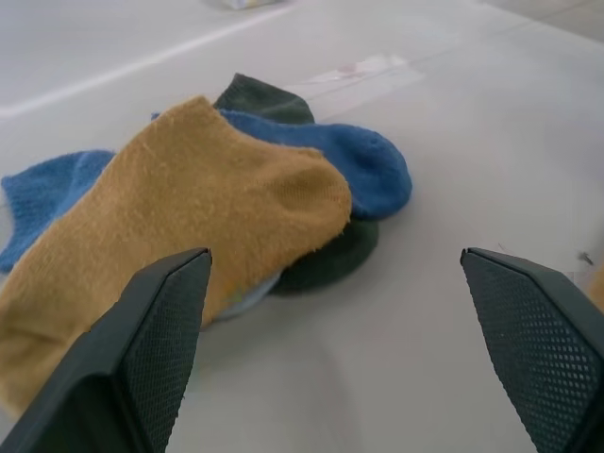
<question>Please compute the straight-line distance between pixel <142, 339> and pixel <178, 159>.
A) 15.4cm
B) 10.1cm</question>
<answer>B</answer>
<question>Need depth of pixel <488, 260> from the camera.
A) 2.0cm
B) 4.3cm
C) 19.2cm
D) 9.1cm</question>
<answer>D</answer>
<question>If I'm looking through this camera, how far away is pixel <162, 393>?
A) 3.9cm
B) 6.9cm
C) 21.0cm
D) 12.0cm</question>
<answer>B</answer>
<question>How far does the camera sit from pixel <82, 274>?
A) 41.8cm
B) 72.9cm
C) 23.9cm
D) 13.7cm</question>
<answer>D</answer>
<question>Give the depth of pixel <589, 284> relative to the camera.
A) 12.2cm
B) 8.7cm
C) 17.1cm
D) 6.2cm</question>
<answer>C</answer>
<question>Find the depth of pixel <178, 159>.
A) 8.9cm
B) 14.9cm</question>
<answer>B</answer>
<question>Can you tell how far pixel <90, 307> is from the camera?
A) 7.8cm
B) 13.6cm</question>
<answer>B</answer>
